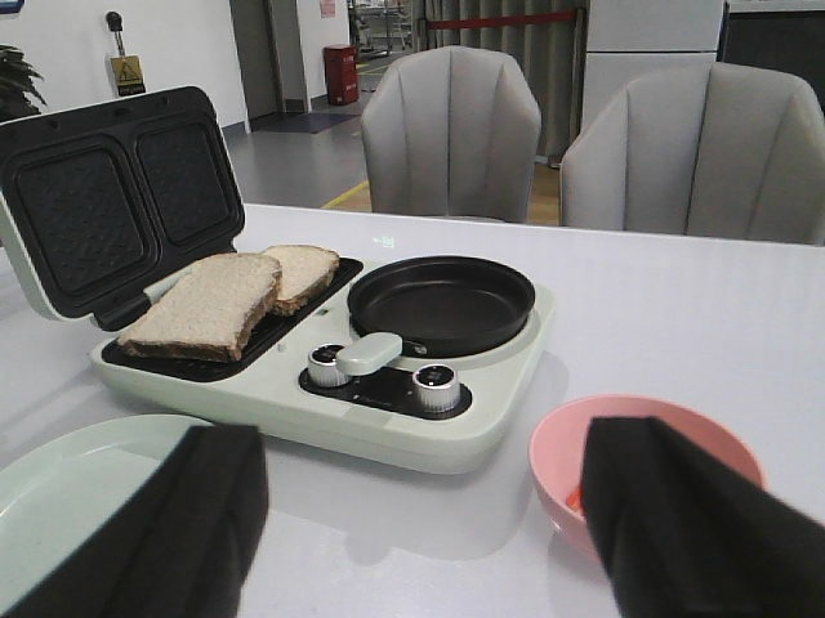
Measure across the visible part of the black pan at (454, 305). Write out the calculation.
Actual size: about 15.6 cm
Opposite edges: (348, 307), (531, 307)
Apparent size = 531 - 348 = 183 px
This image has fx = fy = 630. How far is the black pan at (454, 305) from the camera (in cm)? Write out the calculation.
Distance = focal length * actual size / apparent size = 630 * 15.6 / 183 = 53.7 cm
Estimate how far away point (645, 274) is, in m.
0.76
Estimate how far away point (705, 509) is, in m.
0.07
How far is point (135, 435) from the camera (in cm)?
50.1
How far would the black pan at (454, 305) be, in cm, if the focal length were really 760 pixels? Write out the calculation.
Distance = focal length * actual size / apparent size = 760 * 15.6 / 183 = 64.8 cm
